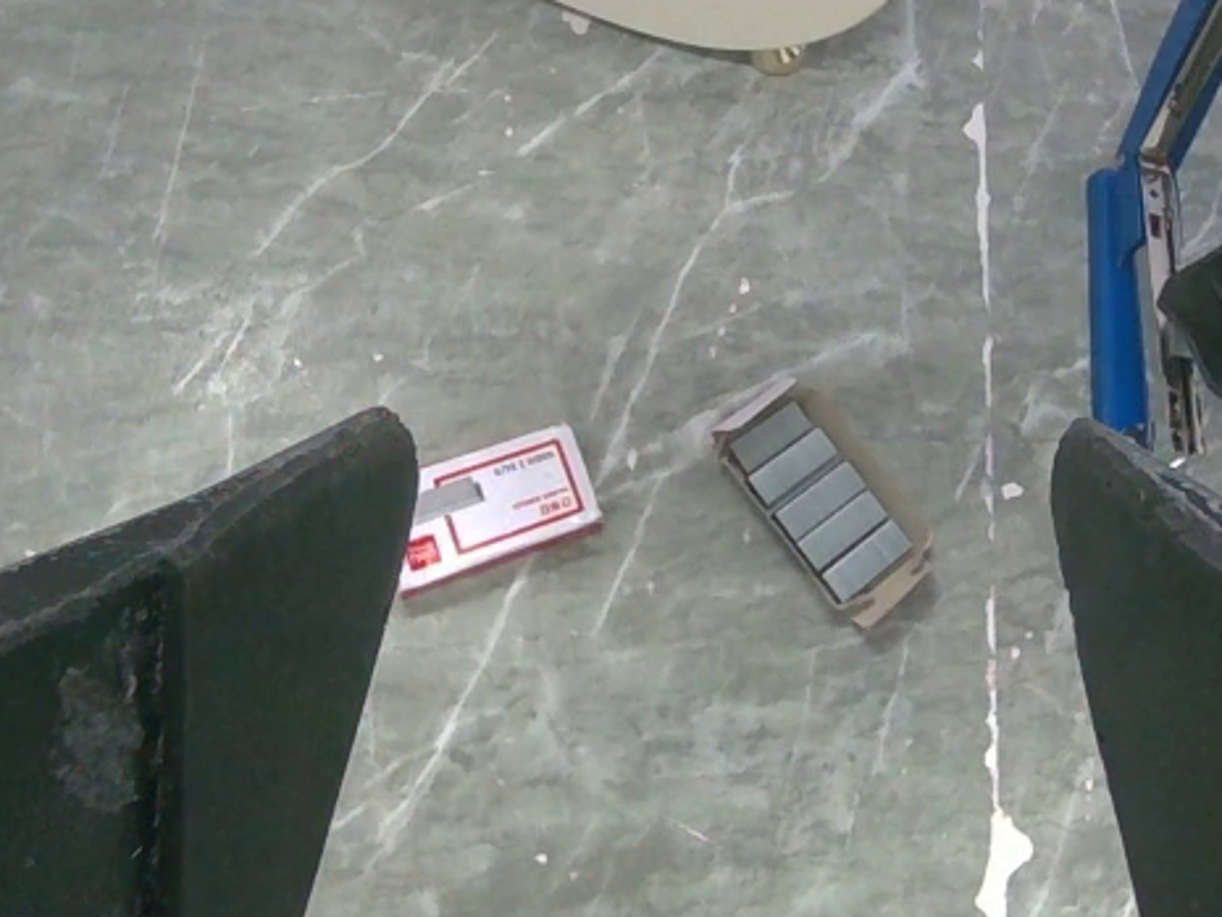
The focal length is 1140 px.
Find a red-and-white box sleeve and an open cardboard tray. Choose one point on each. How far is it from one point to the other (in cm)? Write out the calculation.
Red-and-white box sleeve: at (500, 508), depth ≈ 37.2 cm
Open cardboard tray: at (823, 508), depth ≈ 40.8 cm
Difference in the image plane ≈ 10.8 cm
Depth difference = 40.8 − 37.2 = 3.6 cm
Distance = √(difference in the image plane² + depth difference²) = √(10.8² + 3.6²) = 11.4 cm
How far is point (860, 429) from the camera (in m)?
0.43
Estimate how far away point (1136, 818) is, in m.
0.11
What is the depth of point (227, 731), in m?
0.10
